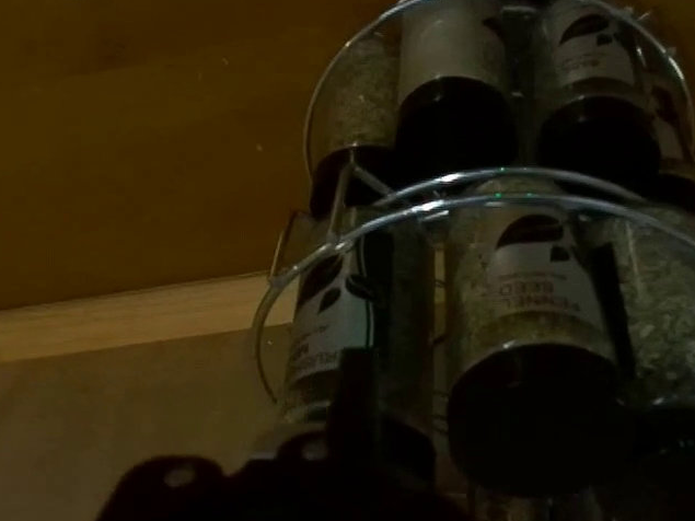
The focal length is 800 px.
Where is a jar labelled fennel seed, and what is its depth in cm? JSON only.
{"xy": [537, 415], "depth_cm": 18.1}
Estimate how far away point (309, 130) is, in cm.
33.2
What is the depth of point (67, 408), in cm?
47.0
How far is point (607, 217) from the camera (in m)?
0.229
